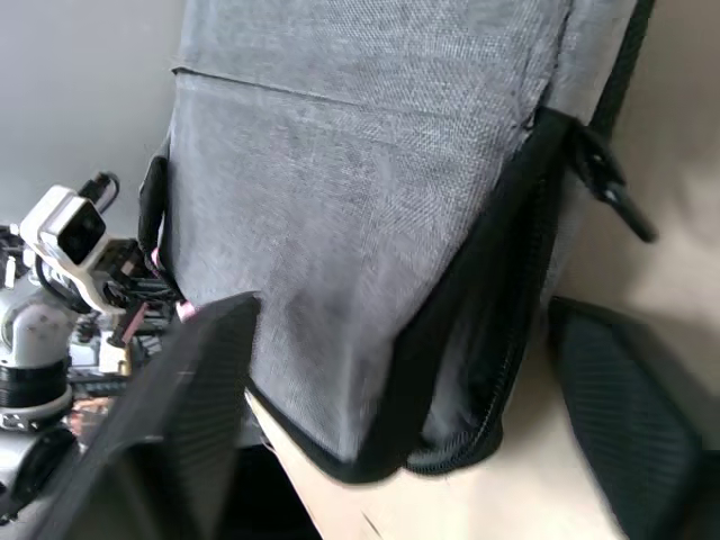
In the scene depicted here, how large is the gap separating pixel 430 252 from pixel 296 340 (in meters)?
0.04

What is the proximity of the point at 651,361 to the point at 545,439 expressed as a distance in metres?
0.03

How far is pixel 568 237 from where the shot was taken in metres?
0.08

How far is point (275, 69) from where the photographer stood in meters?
0.12

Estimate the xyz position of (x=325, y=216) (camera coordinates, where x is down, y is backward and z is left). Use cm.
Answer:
(-1.2, -10.5, 0.8)

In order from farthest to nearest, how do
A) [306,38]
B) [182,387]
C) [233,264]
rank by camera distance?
1. [233,264]
2. [306,38]
3. [182,387]

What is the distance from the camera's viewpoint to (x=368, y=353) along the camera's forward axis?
0.09 metres

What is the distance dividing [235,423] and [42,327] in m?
0.39

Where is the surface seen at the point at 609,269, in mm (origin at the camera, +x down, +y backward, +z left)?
(1, -85, -48)

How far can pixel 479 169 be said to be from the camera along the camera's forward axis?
2.91 inches

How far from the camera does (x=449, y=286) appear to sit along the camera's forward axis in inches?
3.11

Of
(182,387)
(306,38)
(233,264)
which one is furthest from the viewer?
(233,264)

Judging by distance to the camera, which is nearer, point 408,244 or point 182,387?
point 182,387

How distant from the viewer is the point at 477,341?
0.286ft

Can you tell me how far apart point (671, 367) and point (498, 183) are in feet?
0.13

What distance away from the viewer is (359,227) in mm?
95

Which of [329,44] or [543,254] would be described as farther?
[329,44]

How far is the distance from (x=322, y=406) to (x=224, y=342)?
3.3 cm

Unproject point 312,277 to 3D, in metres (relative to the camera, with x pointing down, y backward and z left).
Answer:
(0.003, -0.107, 0.011)

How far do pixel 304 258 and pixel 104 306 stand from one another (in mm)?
301

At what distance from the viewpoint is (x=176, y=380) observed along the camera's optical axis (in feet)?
0.21

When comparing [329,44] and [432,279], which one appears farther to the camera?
[329,44]

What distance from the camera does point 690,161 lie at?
0.07 meters
